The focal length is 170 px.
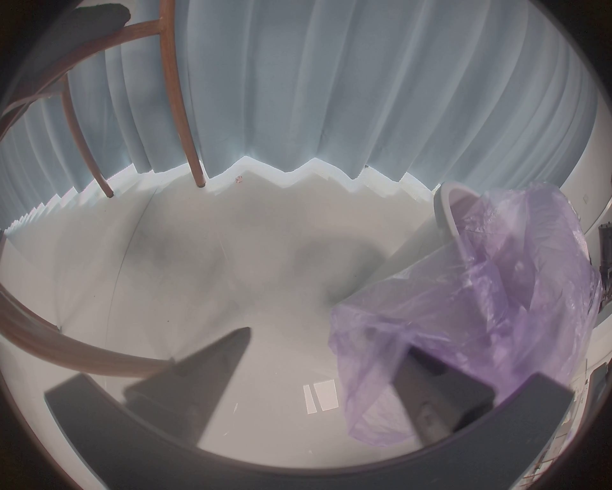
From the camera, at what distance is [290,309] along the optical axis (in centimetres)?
27.2

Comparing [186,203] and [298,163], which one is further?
[298,163]

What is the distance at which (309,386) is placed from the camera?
0.209 meters

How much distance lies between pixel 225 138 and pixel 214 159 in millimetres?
57

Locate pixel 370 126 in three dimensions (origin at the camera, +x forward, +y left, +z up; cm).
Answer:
(33.5, -15.7, 29.2)

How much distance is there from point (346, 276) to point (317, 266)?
63mm

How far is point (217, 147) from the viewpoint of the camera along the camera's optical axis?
12.76 inches

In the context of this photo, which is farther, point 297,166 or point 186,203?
point 297,166

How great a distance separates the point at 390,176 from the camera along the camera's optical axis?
1.643ft

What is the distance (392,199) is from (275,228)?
0.408 m

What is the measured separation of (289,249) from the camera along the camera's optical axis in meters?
0.335

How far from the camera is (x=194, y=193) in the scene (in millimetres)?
369

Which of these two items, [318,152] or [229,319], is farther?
[318,152]

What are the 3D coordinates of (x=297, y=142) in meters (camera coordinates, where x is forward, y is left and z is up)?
(0.365, 0.022, 0.254)

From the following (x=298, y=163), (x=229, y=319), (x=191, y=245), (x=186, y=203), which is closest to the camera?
(x=229, y=319)

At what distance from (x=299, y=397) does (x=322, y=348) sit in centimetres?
8.7

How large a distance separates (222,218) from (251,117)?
26.6 centimetres

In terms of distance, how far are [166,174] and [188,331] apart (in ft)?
1.523

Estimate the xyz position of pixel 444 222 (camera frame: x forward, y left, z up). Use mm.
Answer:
(88, -91, 15)

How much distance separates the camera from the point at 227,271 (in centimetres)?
28.5

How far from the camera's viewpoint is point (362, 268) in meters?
0.344

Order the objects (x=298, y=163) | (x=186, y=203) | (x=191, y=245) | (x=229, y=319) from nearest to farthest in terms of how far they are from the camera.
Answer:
(x=229, y=319)
(x=191, y=245)
(x=186, y=203)
(x=298, y=163)

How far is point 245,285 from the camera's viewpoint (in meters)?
0.279
